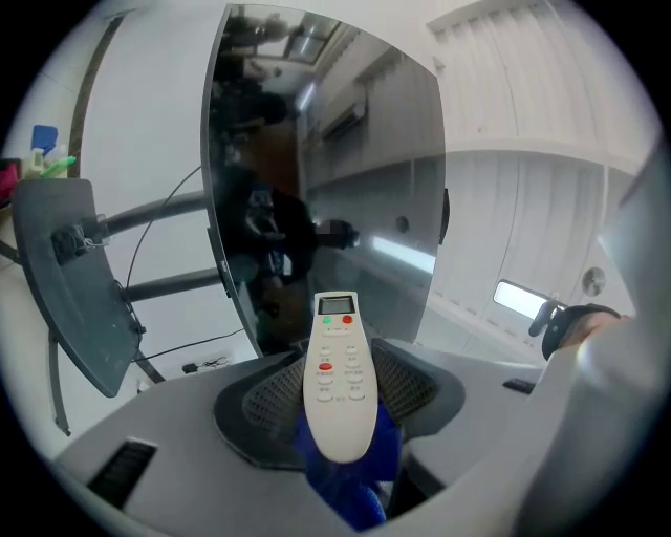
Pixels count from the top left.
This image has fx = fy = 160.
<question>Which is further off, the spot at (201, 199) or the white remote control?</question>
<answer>the spot at (201, 199)</answer>
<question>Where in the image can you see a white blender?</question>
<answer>I can't find the white blender in this picture.</answer>
